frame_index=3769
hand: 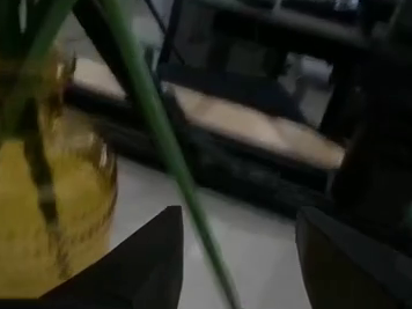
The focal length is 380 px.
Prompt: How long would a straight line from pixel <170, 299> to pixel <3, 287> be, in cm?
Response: Measured point to point, pixel <170, 299> and pixel <3, 287> are 5.4 cm apart.

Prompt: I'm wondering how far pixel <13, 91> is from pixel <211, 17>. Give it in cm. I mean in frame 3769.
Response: The 3D distance between pixel <211, 17> and pixel <13, 91> comes to 68.5 cm.

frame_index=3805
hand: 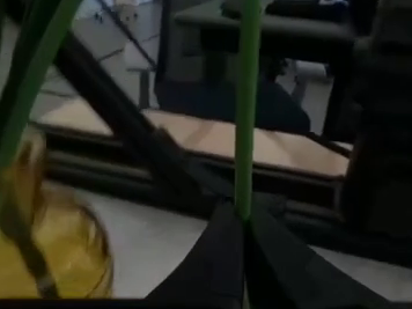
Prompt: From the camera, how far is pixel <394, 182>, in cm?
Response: The camera's distance to pixel <394, 182> comes out to 23.2 cm.

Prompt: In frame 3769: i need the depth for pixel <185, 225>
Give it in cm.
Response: Pixel <185, 225> has a depth from the camera of 24.6 cm.

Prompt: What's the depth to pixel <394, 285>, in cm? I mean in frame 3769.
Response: Along the camera's viewing axis, pixel <394, 285> is 6.3 cm out.

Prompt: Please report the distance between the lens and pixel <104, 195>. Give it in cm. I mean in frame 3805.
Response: The image puts pixel <104, 195> at a depth of 29.6 cm.

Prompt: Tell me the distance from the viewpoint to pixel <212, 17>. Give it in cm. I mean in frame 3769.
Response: Seen from the camera, pixel <212, 17> lies at a depth of 72.7 cm.

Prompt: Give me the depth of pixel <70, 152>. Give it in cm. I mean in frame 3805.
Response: The distance from the camera to pixel <70, 152> is 33.4 cm.

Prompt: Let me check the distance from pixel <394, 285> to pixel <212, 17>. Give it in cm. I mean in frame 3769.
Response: The direct distance between pixel <394, 285> and pixel <212, 17> works out to 72.4 cm.

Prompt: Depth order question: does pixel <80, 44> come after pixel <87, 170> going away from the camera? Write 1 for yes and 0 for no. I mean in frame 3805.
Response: 0

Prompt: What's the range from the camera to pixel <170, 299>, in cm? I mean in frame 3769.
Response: In camera coordinates, pixel <170, 299> has a depth of 8.8 cm.

